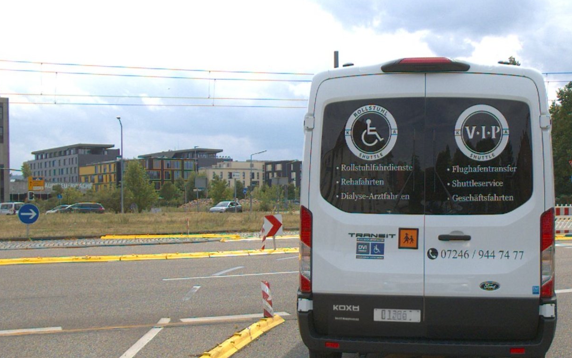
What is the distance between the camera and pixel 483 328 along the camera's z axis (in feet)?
17.1

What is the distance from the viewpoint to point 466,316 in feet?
17.1

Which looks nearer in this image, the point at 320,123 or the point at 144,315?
the point at 320,123

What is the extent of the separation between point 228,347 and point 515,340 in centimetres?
314

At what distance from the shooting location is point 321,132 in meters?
5.63

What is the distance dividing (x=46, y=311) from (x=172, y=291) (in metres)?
2.27

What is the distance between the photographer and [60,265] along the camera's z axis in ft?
54.3

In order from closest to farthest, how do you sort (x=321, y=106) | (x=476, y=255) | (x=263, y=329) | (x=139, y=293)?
1. (x=476, y=255)
2. (x=321, y=106)
3. (x=263, y=329)
4. (x=139, y=293)

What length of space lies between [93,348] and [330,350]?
3255 mm

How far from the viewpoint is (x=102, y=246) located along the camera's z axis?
21.4 meters

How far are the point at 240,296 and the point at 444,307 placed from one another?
21.6 ft

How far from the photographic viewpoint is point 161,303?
10894mm

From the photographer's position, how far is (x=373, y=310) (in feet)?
17.7

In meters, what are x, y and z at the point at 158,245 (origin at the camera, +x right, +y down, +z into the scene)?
(-3.64, 1.81, 22.16)

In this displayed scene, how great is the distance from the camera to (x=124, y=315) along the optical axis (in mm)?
9891

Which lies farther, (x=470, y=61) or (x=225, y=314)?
(x=225, y=314)

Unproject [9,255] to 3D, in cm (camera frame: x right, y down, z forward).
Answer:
(-688, 182, 1949)

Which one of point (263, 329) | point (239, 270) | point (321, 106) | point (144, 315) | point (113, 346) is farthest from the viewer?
point (239, 270)

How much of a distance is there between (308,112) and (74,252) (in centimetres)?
1551

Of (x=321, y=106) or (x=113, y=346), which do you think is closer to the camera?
(x=321, y=106)

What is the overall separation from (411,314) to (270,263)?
1092cm

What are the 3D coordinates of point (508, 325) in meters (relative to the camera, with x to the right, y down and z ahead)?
(1.57, 0.98, 5.21)

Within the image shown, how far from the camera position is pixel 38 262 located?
1675 cm
